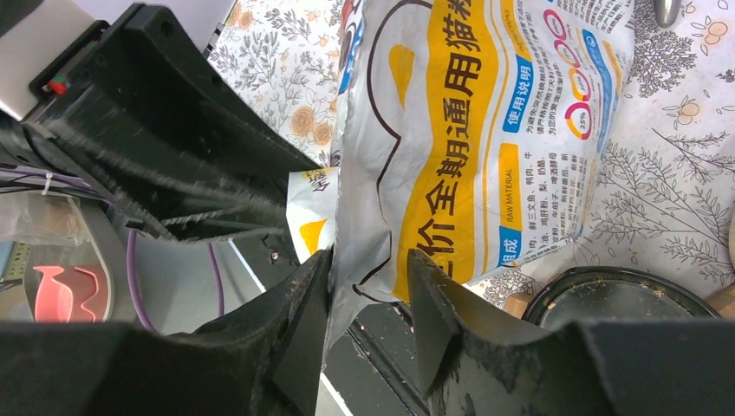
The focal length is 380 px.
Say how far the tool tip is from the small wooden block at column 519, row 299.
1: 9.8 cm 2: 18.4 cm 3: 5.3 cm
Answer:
2
